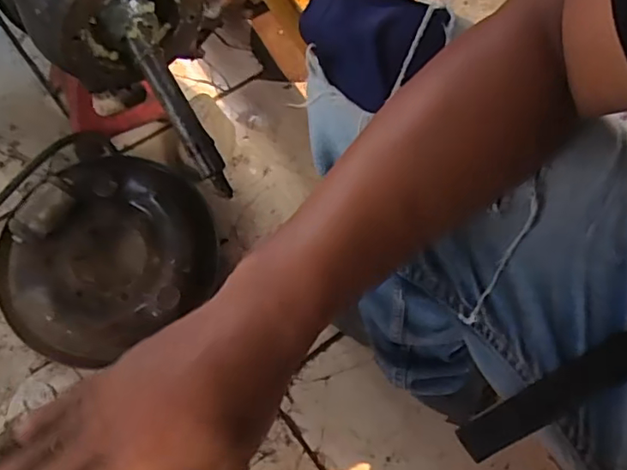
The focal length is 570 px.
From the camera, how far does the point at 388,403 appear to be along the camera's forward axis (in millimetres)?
678

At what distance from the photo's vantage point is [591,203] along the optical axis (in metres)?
0.35

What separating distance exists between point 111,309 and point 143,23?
1.147 feet

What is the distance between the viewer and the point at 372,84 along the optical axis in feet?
1.10

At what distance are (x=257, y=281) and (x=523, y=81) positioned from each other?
0.16 metres

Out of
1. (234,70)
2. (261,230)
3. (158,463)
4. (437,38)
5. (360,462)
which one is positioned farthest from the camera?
(234,70)

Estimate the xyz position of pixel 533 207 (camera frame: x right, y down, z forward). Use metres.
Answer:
(0.133, -0.016, 0.347)

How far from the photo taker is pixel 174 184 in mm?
751

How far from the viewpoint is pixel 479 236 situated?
0.36 metres

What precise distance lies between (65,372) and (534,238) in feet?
1.88

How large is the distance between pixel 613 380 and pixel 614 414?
0.03 meters

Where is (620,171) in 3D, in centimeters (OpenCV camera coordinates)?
(19.2, -4.0, 35.9)

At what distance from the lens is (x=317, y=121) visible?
14.62 inches

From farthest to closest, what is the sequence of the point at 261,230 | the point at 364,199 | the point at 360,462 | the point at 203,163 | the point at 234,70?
1. the point at 234,70
2. the point at 261,230
3. the point at 360,462
4. the point at 203,163
5. the point at 364,199

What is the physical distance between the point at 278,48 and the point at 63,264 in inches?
19.39

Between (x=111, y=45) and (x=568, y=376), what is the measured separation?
482 millimetres

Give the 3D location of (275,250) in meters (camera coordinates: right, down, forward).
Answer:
(-0.018, 0.007, 0.270)

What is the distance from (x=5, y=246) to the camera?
2.228ft

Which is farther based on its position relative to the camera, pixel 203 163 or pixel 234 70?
pixel 234 70

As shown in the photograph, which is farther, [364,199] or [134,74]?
[134,74]

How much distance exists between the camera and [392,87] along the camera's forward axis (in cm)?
33.9

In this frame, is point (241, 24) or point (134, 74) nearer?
point (134, 74)

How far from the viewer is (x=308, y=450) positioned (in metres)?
0.66
